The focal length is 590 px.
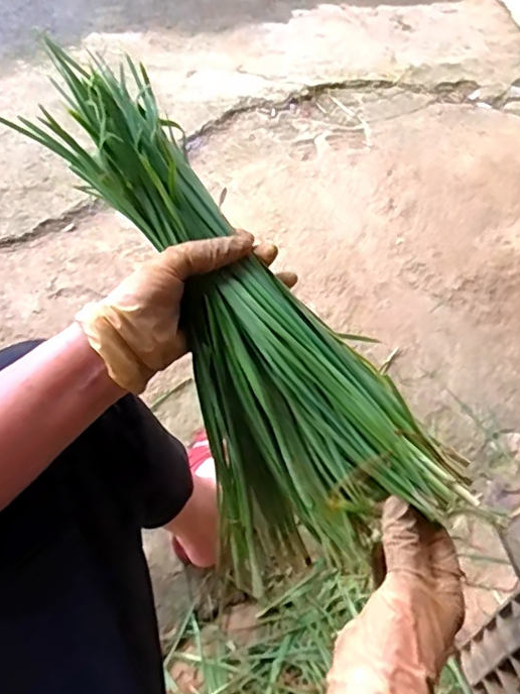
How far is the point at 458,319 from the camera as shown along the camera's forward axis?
95.7cm

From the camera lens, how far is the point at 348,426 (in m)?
0.373

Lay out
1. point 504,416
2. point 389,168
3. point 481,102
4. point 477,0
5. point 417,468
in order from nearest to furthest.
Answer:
point 417,468, point 504,416, point 389,168, point 481,102, point 477,0

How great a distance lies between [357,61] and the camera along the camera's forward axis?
1430mm

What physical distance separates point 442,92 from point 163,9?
85.8 cm

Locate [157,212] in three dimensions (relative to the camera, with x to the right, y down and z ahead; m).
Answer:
(-0.068, -0.090, 0.391)

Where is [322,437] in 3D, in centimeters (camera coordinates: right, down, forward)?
(3.9, 5.6, 37.7)

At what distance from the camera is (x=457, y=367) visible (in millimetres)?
915

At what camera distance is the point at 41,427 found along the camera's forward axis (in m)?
0.360

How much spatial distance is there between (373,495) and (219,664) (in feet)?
1.461

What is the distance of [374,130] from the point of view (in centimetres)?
123.6

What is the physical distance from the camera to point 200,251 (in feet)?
1.261

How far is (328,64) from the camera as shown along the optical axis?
4.656ft

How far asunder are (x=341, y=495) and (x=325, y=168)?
0.912 metres

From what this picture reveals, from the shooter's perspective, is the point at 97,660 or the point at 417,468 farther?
the point at 97,660

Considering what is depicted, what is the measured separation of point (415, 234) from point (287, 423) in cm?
75.6

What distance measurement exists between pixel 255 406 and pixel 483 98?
3.929 ft

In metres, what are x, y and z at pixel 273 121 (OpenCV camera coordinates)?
(0.029, -0.487, 1.264)

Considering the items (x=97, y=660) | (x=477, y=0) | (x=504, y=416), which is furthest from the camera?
(x=477, y=0)

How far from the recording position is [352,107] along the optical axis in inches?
50.92

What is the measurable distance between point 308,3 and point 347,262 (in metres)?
1.037

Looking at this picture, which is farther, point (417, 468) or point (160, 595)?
point (160, 595)

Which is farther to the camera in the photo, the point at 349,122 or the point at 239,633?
the point at 349,122
